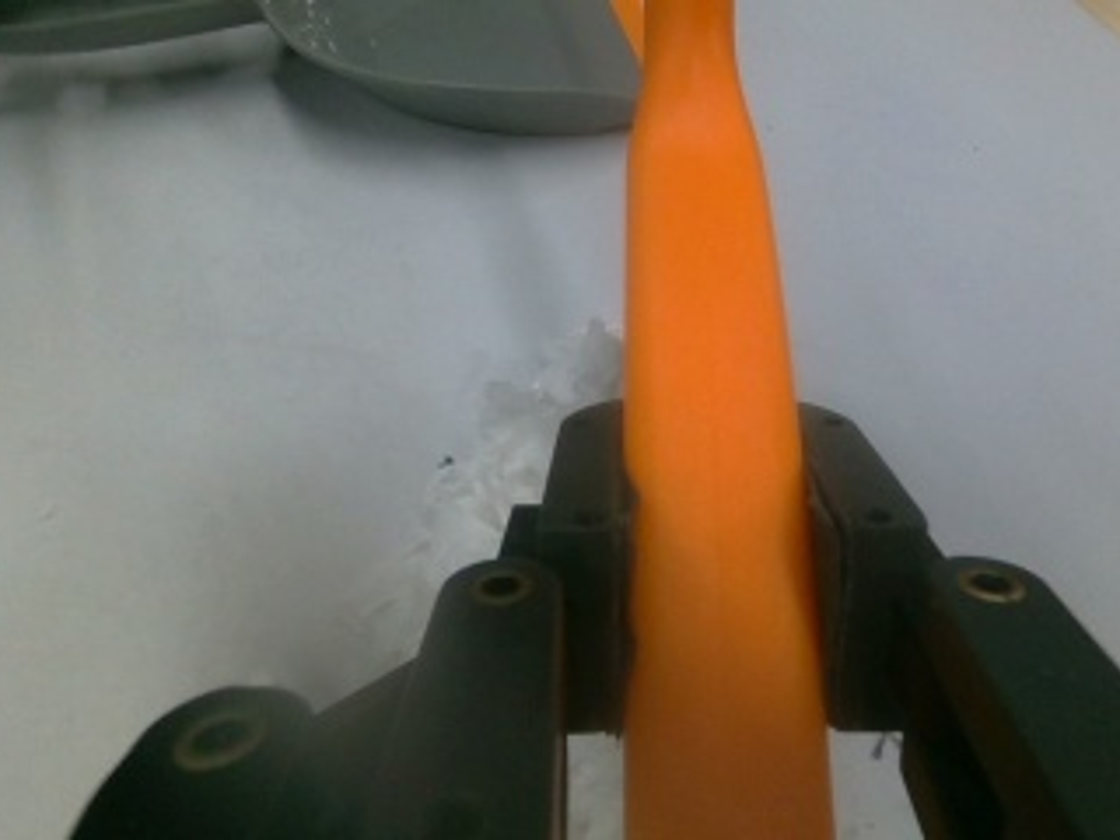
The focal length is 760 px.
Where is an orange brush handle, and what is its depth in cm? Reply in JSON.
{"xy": [726, 726], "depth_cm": 7.4}
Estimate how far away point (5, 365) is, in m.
0.236
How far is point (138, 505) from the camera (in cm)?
21.0
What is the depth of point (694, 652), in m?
0.077
